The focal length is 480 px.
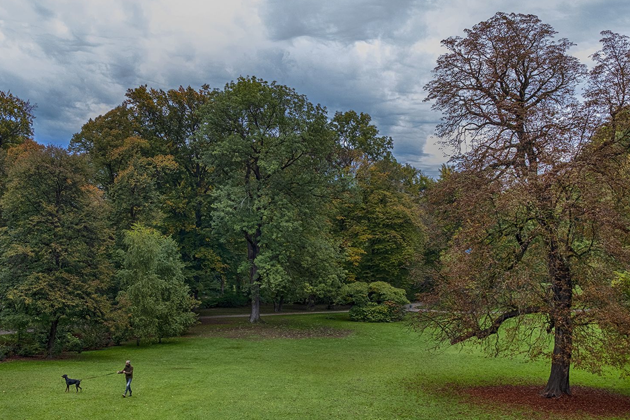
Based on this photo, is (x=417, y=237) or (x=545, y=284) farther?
(x=417, y=237)

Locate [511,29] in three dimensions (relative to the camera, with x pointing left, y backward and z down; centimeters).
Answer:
(-689, -1697, -632)

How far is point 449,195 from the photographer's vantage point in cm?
1686

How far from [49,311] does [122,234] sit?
1108 cm

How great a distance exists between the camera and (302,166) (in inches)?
1408

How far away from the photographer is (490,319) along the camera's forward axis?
1592 cm

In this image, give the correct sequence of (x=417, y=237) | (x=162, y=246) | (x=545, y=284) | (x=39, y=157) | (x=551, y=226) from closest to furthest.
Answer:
(x=551, y=226) → (x=545, y=284) → (x=39, y=157) → (x=162, y=246) → (x=417, y=237)

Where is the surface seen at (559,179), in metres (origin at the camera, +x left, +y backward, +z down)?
(-7.20, -14.16, -0.89)

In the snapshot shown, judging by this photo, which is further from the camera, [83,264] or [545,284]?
[83,264]

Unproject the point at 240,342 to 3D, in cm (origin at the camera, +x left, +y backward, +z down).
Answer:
(459, -2964, 820)

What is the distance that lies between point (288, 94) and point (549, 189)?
23.6 m

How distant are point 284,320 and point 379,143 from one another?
26.0 metres

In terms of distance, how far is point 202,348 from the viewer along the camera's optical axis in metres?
27.8

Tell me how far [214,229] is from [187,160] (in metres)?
9.37

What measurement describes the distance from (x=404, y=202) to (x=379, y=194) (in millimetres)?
2728

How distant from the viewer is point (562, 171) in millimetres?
14369

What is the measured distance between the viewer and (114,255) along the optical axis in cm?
3121

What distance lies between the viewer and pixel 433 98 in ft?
60.1

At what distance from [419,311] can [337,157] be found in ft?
98.2

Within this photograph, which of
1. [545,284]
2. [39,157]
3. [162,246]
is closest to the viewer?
[545,284]

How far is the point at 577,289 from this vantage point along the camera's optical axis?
16293mm

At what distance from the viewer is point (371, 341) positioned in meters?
31.3

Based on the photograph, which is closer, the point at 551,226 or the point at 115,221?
the point at 551,226
